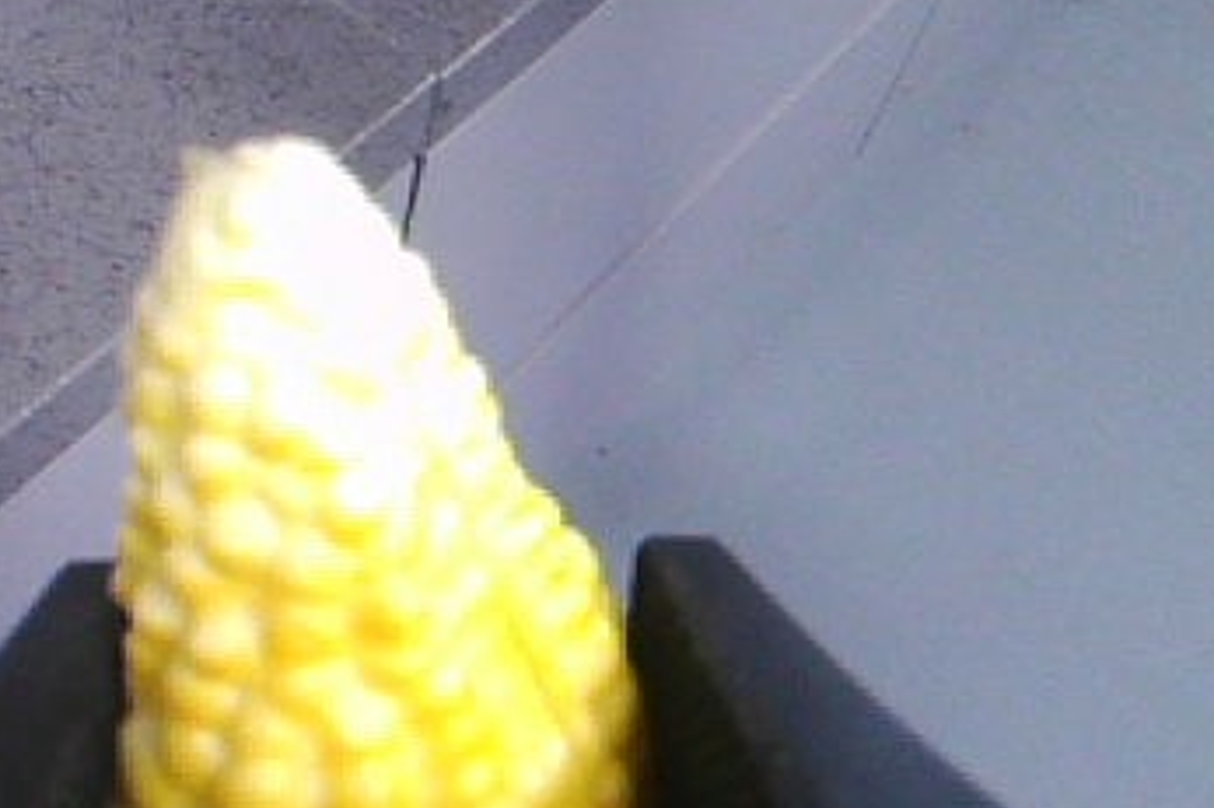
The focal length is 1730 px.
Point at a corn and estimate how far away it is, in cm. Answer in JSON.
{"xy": [376, 750], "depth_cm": 9.8}
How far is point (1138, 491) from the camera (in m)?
1.498
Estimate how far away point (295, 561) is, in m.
0.099
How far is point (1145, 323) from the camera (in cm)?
162.3
